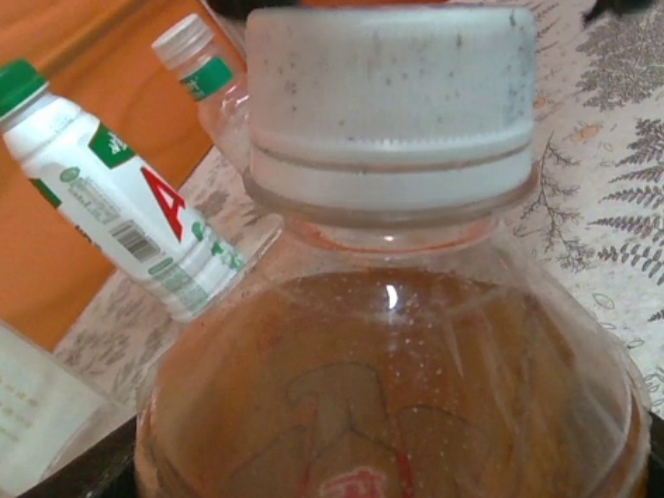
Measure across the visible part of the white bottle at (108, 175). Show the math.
Real span ≈ 5.4 cm
Edge pixels: (68, 218), (132, 151)
Apparent span = √((132 - 68)² + (218 - 151)²) = 93 px
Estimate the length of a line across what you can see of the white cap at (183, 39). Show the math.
Real span ≈ 3.9 cm
Edge pixels: (159, 57), (206, 23)
Apparent span = √((206 - 159)² + (57 - 23)²) = 58 px
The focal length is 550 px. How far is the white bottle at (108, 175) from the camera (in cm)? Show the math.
Depth = focal length · real span / apparent span = 550 · 5.4 / 93 = 31.9 cm
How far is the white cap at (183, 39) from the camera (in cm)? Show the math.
Depth = focal length · real span / apparent span = 550 · 3.9 / 58 = 37.0 cm
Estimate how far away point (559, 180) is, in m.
0.311
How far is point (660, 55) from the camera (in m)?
0.347
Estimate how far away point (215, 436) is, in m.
0.062
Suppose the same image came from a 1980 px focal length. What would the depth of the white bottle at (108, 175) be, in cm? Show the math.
Depth = focal length · real span / apparent span = 1980 · 5.4 / 93 = 115.0 cm
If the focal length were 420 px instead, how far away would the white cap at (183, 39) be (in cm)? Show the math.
Depth = focal length · real span / apparent span = 420 · 3.9 / 58 = 28.2 cm
